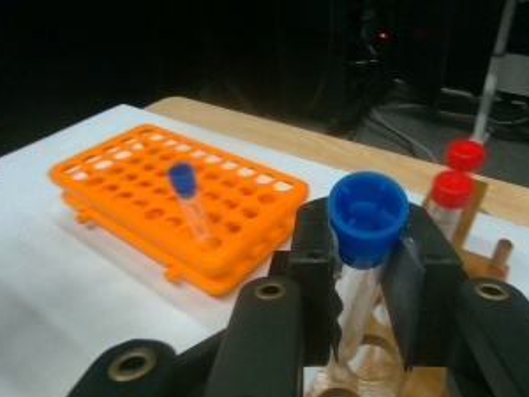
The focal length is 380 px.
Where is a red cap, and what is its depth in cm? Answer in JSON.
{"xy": [464, 154], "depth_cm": 22.0}
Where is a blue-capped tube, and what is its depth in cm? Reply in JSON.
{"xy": [182, 177], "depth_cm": 23.7}
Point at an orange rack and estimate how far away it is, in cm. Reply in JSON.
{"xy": [119, 194], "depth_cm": 34.3}
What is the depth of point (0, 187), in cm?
44.3
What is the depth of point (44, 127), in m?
1.082
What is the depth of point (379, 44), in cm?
196.3
